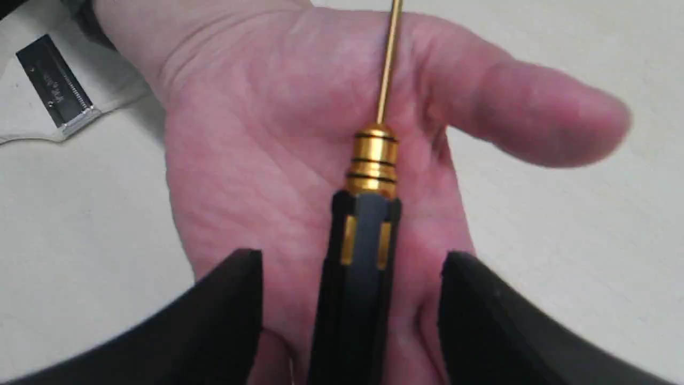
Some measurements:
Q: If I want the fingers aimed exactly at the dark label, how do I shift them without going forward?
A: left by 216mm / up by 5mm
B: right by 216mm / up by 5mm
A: A
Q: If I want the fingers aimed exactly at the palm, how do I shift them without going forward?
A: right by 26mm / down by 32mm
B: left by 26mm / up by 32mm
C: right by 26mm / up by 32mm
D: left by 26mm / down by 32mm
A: B
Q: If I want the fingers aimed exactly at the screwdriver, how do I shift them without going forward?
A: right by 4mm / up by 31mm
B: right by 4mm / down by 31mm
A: A
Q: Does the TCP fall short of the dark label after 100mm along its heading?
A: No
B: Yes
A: B
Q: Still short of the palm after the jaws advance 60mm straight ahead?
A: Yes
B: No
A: B
